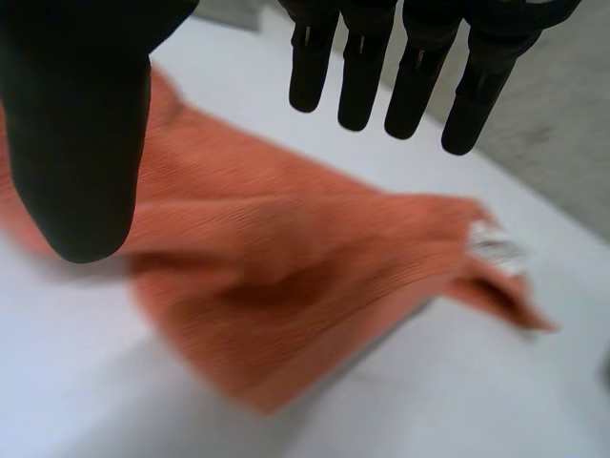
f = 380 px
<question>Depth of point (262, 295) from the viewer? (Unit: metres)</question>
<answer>Along the camera's viewing axis, point (262, 295) is 0.231 m out.</answer>
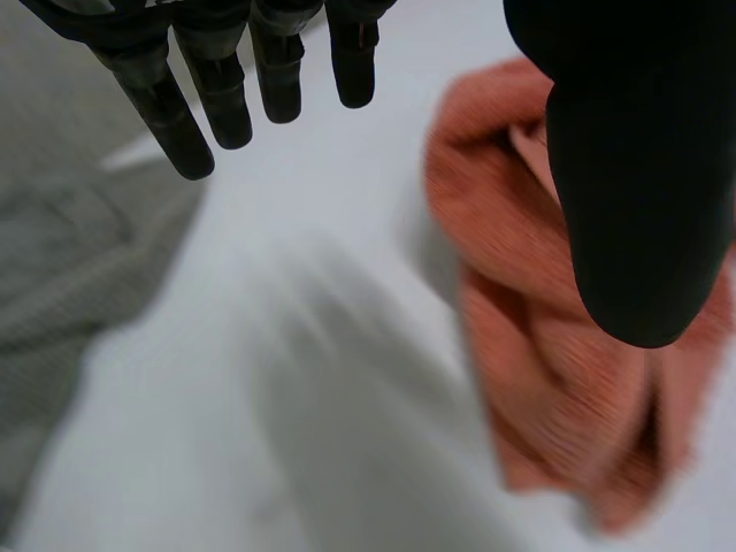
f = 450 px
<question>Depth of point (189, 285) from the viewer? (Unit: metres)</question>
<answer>Along the camera's viewing axis, point (189, 285) is 0.336 m out.</answer>
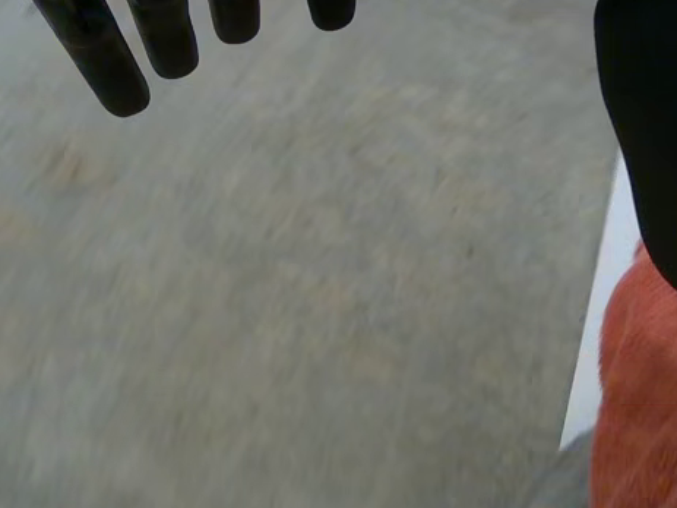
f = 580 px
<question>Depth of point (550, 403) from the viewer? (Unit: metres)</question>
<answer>Along the camera's viewing axis, point (550, 403) is 0.428 m out.</answer>
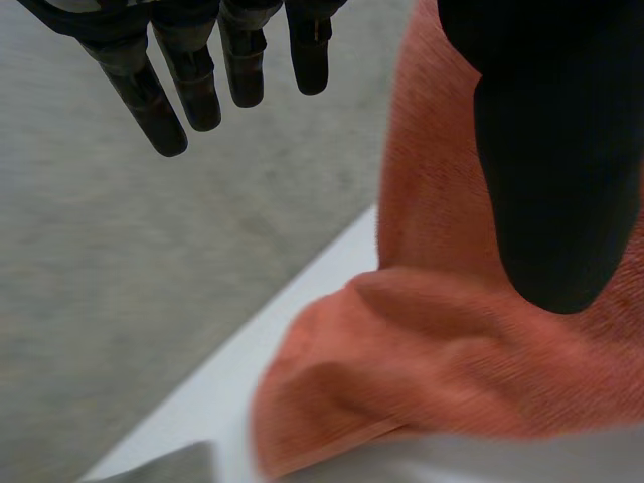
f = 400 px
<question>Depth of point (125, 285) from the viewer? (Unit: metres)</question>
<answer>Along the camera's viewing axis, point (125, 285) is 0.498 m out.</answer>
